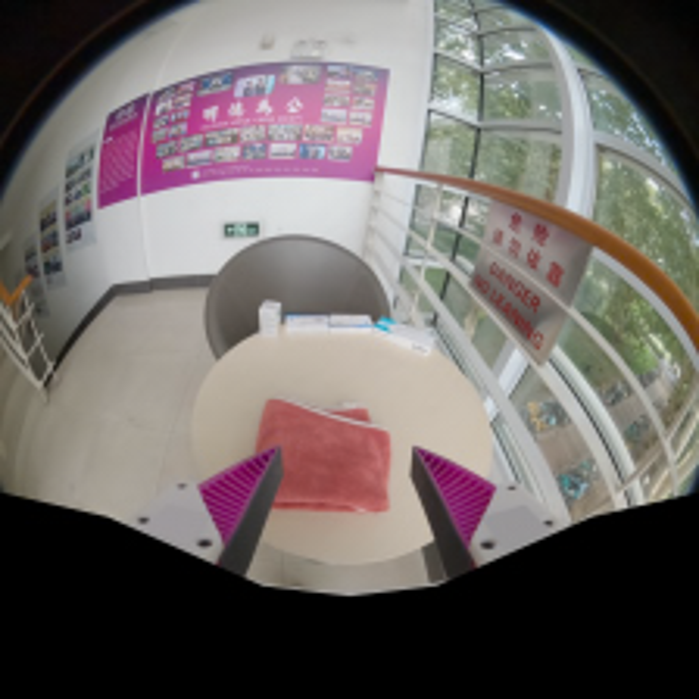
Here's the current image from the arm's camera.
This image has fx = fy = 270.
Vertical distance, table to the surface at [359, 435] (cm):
4
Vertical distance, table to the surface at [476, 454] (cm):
0
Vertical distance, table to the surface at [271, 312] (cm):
6
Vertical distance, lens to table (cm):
41
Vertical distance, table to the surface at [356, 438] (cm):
4
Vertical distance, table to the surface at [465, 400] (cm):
0
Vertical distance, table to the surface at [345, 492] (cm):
6
